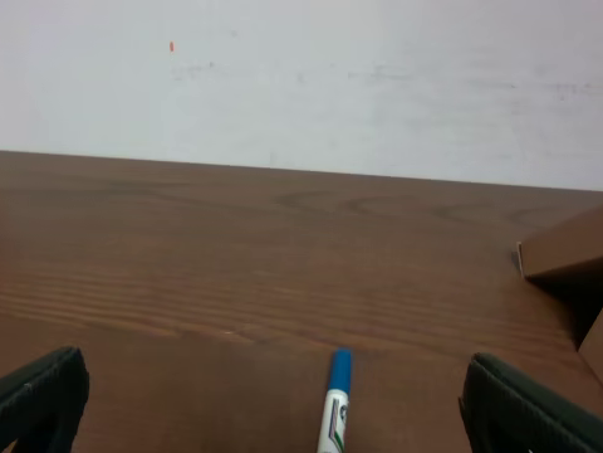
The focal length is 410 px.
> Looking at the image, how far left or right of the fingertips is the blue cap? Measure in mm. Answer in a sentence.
I'd say 51 millimeters right.
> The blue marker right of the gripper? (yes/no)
Yes.
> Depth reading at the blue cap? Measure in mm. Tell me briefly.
302 millimeters, roughly.
